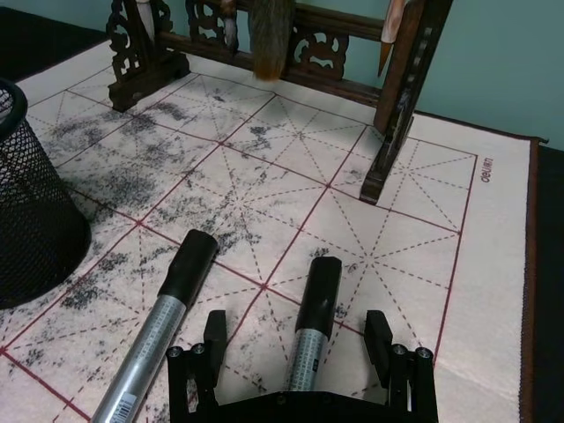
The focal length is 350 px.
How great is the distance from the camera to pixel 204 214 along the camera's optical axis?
24.2 cm

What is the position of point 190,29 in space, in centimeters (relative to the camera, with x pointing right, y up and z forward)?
(-7.5, 15.4, 29.1)

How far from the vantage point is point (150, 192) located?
0.253m

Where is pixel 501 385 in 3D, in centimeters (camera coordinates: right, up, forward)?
(10.8, -8.5, 16.8)

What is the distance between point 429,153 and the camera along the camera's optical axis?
294 mm

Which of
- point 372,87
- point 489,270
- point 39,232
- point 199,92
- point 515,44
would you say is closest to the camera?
point 39,232

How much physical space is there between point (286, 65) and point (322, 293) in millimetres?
179

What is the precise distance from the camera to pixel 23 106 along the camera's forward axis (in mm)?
160

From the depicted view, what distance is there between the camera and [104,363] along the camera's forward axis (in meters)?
0.172

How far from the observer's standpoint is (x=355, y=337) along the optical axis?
184 millimetres

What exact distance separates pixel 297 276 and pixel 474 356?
0.102 meters

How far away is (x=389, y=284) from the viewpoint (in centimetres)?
20.6

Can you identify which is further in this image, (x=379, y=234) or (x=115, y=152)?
(x=115, y=152)

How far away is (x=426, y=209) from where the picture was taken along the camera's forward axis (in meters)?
0.249

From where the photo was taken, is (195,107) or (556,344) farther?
(195,107)

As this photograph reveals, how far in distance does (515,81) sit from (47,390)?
39.5cm

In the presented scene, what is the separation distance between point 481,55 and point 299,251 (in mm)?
240

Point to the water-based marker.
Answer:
(317, 290)
